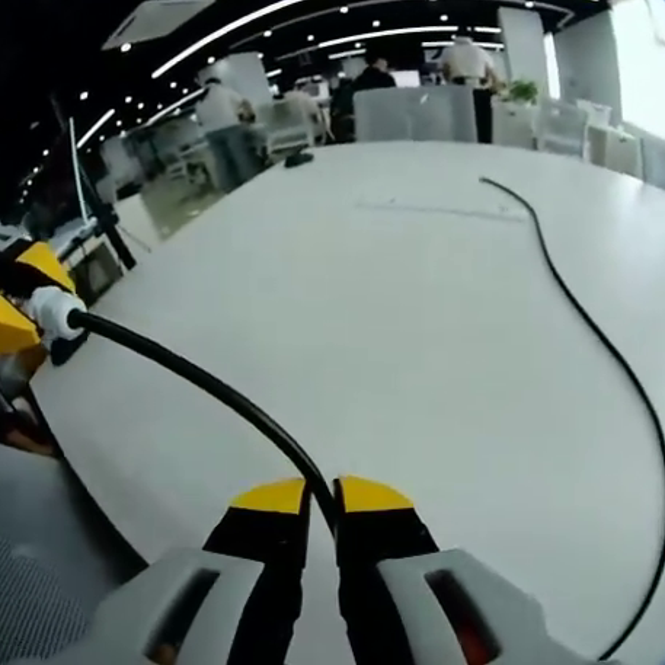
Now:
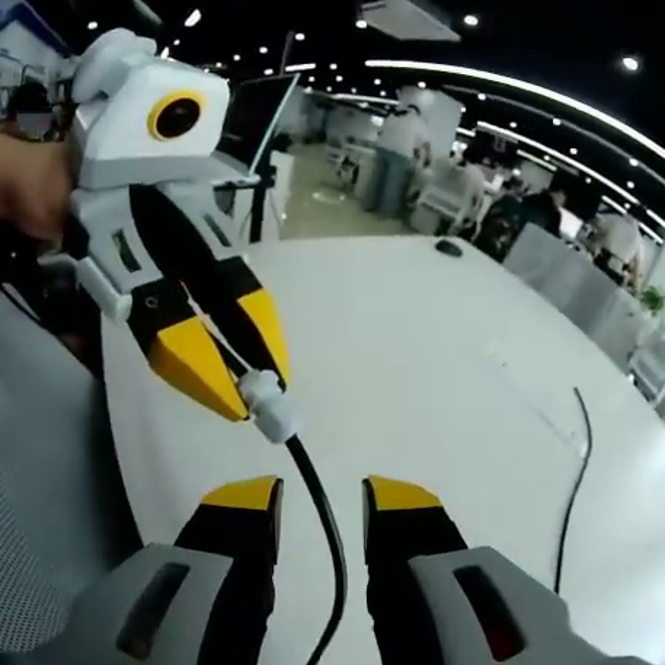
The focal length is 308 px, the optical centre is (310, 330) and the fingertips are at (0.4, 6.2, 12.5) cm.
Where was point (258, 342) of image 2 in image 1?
[35, 274]
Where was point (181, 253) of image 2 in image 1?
out of view
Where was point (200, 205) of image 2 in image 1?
out of view
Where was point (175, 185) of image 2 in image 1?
out of view
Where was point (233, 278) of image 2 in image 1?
[13, 251]
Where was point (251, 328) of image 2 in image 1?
[29, 267]
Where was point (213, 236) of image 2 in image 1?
[0, 242]
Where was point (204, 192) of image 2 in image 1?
out of view
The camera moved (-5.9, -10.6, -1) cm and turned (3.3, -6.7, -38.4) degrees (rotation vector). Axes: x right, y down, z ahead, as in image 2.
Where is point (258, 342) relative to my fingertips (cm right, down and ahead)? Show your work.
In image 1: (35, 274)
Lens distortion: too large to triangulate
Depth ~ 13.3 cm
Right of the camera = (x - centre x) * depth / focal length = (258 - 310) * 13.3 / 308 = -2.2 cm
Down from the camera = (y - centre y) * depth / focal length = (342 - 330) * 13.3 / 308 = 0.5 cm
From the fingertips = (right, down, depth) - fingertips = (-2.2, 0.5, 13.3) - (0.4, 6.2, 12.5) = (-2.6, -5.7, 0.8) cm
Between the fingers? no
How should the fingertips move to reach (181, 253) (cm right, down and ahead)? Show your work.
In image 1: out of view, so can't triangulate
Depth ~ 14.0 cm
Right of the camera ~ -6.4 cm
Down from the camera ~ -3.8 cm
From the fingertips = (right, down, depth) - fingertips = (-6.4, -3.8, 14.0) - (0.4, 6.2, 12.5) = (-6.8, -10.0, 1.5) cm
Between the fingers? no
